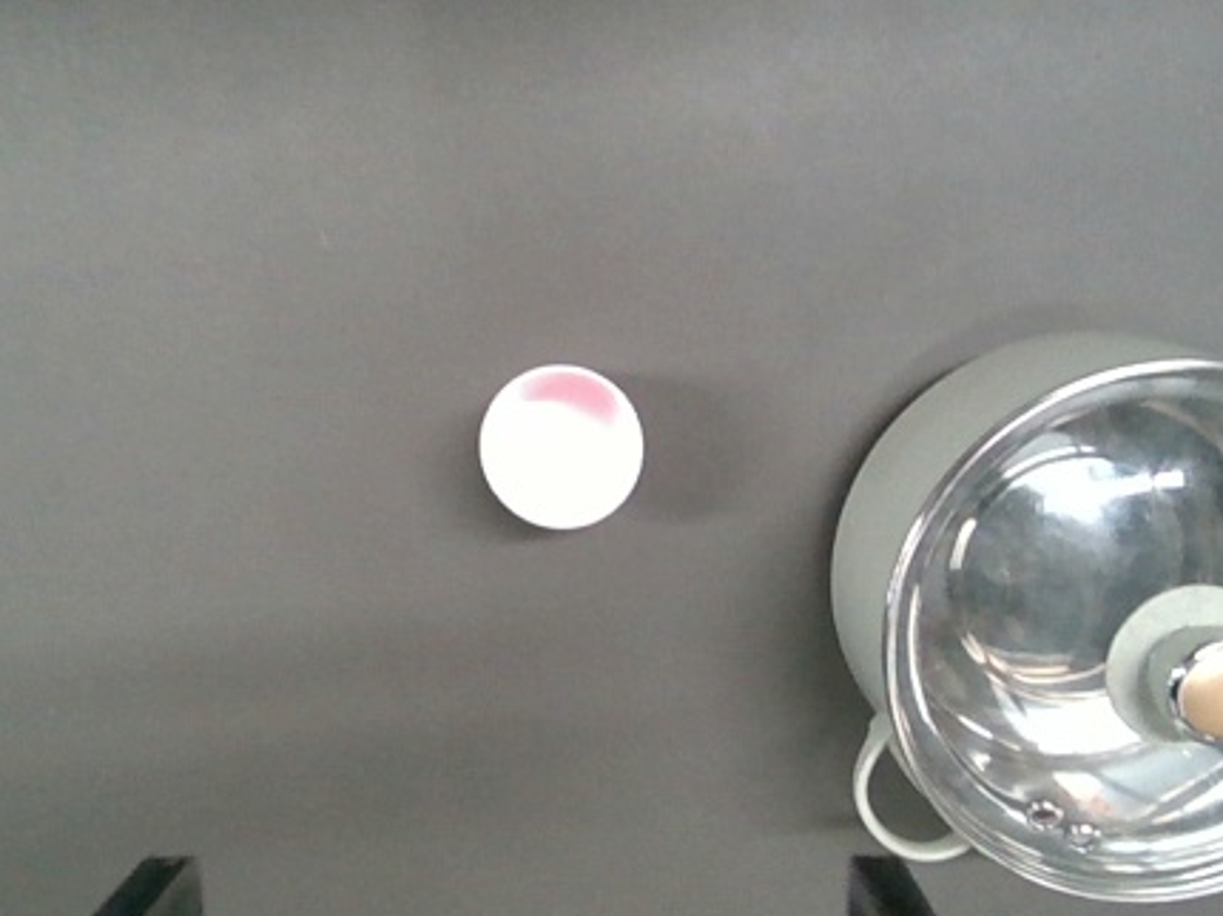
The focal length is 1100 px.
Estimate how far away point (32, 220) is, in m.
0.58
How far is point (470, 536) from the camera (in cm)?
60.9
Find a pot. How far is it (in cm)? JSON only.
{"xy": [1133, 524], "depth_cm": 55.3}
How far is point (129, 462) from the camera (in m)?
0.61
